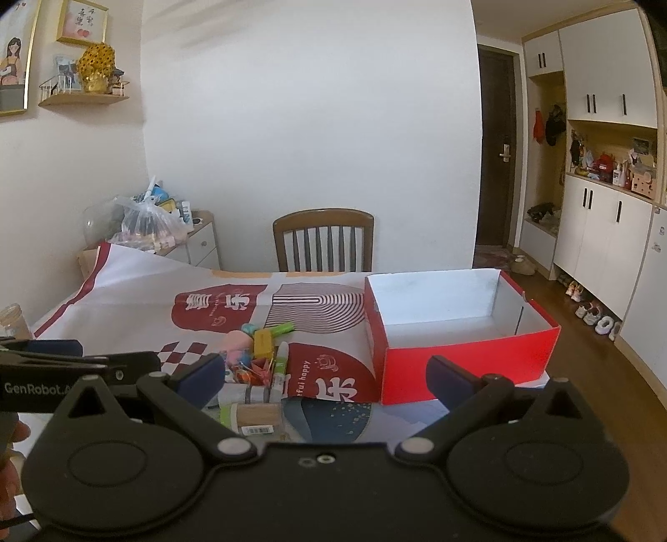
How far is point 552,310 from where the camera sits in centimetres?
191.7

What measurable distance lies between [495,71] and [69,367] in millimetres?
3492

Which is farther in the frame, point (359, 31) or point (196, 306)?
point (359, 31)

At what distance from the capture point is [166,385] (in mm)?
81

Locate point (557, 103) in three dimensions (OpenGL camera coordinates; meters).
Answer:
(2.281, 1.798, -2.023)

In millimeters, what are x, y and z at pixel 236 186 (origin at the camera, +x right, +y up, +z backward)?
(-427, 469, -1384)

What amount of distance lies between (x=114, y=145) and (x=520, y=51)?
11.203 feet

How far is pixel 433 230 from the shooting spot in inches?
56.16

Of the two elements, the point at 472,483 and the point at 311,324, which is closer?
the point at 472,483

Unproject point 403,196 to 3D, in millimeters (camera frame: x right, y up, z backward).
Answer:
(355, 410, -1363)

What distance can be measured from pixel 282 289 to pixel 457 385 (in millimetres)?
686

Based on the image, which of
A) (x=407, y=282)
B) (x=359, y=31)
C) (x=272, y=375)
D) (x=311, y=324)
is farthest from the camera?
(x=359, y=31)

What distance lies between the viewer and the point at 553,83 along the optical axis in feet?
6.12

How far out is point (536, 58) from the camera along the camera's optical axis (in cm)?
177.7

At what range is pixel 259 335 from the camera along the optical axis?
21.29 inches

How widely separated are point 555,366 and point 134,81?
2758mm

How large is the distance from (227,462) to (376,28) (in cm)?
155.1

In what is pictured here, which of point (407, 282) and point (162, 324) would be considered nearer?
point (407, 282)

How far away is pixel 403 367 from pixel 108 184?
1.35 m

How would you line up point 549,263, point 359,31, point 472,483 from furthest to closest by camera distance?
1. point 549,263
2. point 359,31
3. point 472,483

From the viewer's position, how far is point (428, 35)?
1012 mm

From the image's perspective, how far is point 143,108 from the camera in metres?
1.20

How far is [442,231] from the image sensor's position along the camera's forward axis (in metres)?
1.43
